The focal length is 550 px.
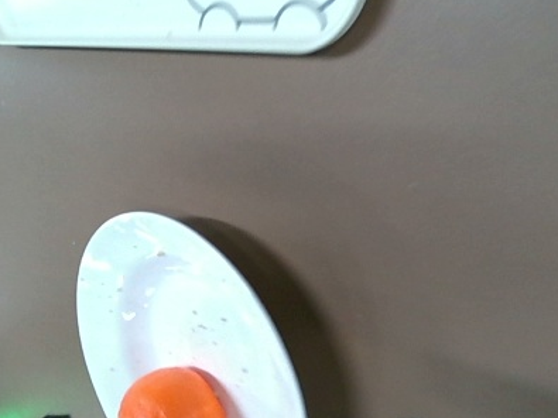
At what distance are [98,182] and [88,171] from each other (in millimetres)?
14

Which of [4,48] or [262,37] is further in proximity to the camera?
[4,48]

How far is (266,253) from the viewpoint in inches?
12.57

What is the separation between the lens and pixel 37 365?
1.914 feet

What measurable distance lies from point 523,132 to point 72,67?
32.5cm

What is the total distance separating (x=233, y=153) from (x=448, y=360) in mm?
162

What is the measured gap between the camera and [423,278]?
255 millimetres

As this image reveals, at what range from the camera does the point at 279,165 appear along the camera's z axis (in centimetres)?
29.9

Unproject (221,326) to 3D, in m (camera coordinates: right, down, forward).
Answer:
(-0.037, 0.076, 0.349)

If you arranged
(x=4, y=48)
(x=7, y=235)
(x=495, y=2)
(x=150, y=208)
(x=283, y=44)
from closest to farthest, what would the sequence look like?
1. (x=495, y=2)
2. (x=283, y=44)
3. (x=150, y=208)
4. (x=4, y=48)
5. (x=7, y=235)

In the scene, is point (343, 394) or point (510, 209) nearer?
point (510, 209)

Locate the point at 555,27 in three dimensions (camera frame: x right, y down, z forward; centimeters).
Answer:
(10.0, -6.6, 20.0)

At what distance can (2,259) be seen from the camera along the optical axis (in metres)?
0.582

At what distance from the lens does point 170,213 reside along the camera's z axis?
1.219 feet

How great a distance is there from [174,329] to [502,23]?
11.17 inches

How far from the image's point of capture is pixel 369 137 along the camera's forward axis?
0.259m

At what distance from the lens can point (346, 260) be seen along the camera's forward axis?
0.926ft

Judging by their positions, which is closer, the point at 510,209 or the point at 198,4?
the point at 510,209

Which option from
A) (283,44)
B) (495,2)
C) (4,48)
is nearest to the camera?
(495,2)

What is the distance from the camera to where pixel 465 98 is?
0.226m

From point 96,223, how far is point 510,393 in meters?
0.326

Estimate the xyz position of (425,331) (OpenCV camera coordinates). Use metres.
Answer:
(0.070, 0.059, 0.260)

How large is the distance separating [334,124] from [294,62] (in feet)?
0.127
